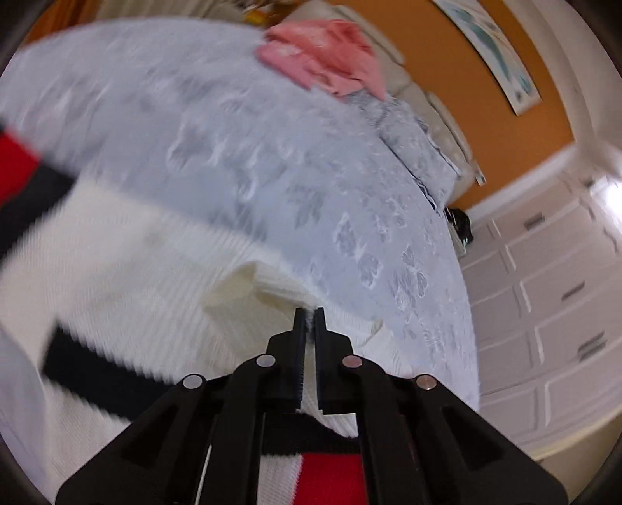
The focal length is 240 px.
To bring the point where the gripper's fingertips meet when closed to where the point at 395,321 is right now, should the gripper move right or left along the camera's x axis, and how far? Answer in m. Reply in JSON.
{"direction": "right", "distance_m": 0.152}

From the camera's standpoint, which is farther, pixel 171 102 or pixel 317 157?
pixel 317 157

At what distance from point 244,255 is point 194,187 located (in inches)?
3.68

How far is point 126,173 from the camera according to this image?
0.576ft

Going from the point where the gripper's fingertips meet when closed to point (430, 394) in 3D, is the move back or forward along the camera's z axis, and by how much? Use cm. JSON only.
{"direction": "back", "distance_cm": 7.4}

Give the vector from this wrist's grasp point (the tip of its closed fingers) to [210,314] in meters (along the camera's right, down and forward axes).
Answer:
(-0.084, 0.018, 0.055)

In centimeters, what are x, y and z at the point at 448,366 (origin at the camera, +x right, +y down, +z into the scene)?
(35.9, 29.5, 49.0)

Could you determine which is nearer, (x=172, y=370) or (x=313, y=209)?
(x=172, y=370)

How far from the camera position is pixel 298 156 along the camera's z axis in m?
0.41

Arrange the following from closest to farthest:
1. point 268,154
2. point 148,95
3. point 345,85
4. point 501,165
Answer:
point 148,95
point 268,154
point 345,85
point 501,165

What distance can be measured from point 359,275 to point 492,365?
1.53m

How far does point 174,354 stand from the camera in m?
0.15

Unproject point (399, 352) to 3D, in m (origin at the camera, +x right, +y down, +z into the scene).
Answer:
(0.150, 0.167, 0.354)

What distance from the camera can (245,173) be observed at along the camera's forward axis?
0.30 metres

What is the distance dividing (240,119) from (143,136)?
18.7 cm

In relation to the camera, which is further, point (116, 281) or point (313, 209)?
point (313, 209)

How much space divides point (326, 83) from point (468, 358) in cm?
123.9

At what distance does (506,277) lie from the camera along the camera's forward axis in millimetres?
1402

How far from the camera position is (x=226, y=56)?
0.43 meters

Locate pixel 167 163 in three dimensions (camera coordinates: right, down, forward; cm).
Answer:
(-15.6, -9.8, 21.6)

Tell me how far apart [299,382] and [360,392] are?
0.067 feet

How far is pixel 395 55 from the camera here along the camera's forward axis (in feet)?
3.70

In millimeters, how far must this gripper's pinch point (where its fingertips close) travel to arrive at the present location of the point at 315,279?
169

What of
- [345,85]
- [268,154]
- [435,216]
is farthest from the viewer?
[435,216]

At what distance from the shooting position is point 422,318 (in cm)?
47.8

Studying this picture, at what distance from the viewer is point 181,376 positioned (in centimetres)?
14.6

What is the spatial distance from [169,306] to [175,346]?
3.3cm
